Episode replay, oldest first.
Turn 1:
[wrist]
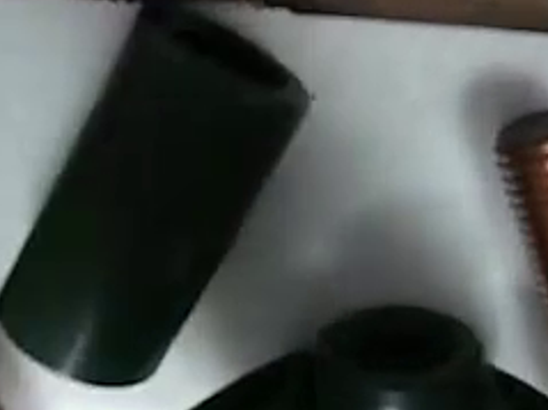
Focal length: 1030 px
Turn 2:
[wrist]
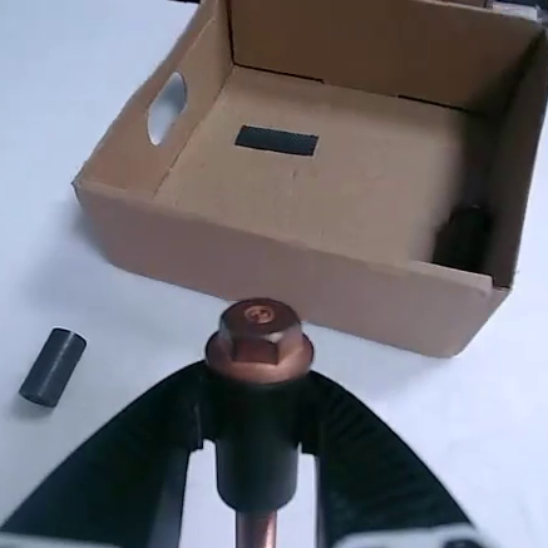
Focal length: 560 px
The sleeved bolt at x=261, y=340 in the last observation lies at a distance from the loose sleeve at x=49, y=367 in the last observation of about 18 cm.
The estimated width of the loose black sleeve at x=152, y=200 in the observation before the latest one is 2 cm.
